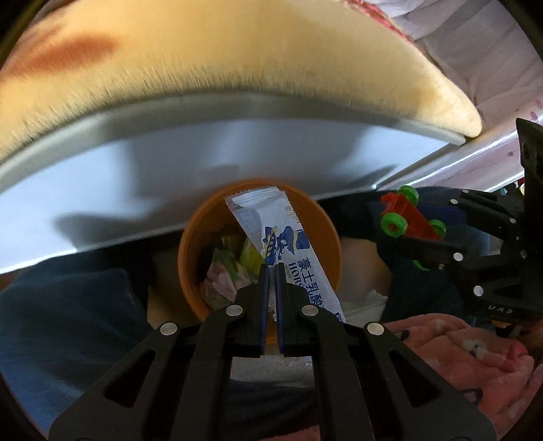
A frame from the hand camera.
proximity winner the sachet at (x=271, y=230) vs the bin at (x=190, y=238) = sachet
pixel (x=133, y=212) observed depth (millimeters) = 262
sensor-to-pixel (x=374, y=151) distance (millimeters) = 322
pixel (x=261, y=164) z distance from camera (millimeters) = 259
